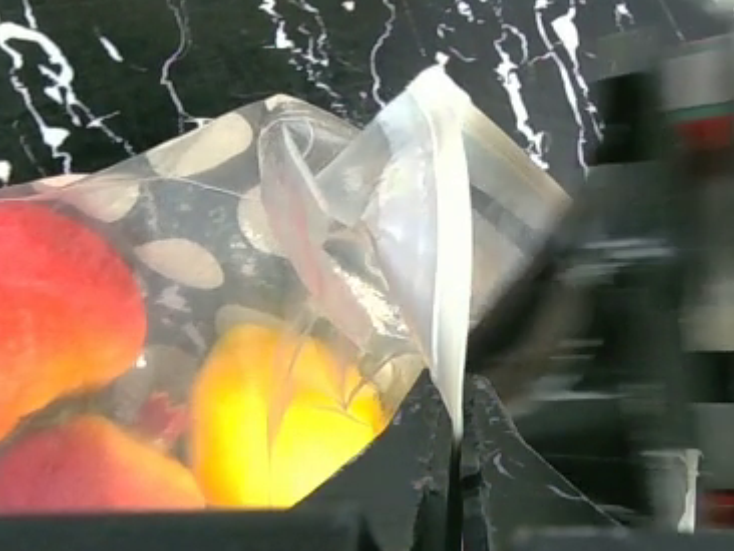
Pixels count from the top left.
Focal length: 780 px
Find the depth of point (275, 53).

33.1 cm

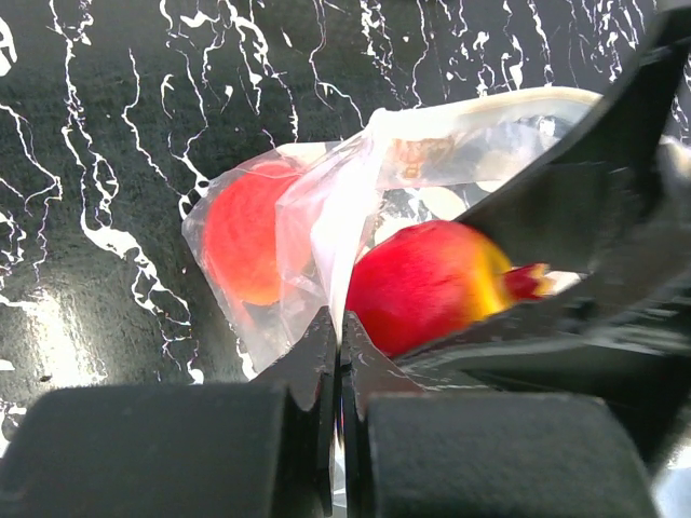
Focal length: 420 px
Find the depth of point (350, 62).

31.8 cm

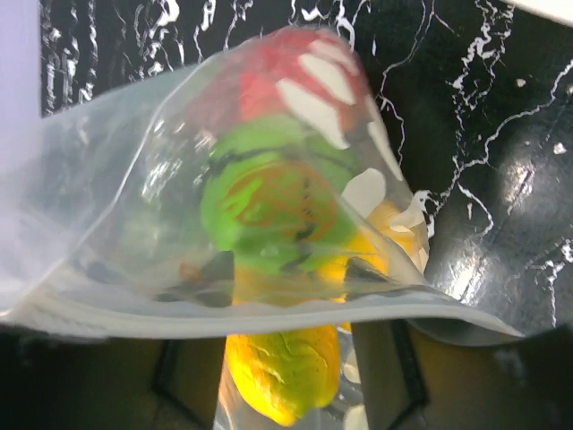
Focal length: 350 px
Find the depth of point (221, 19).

32.3 cm

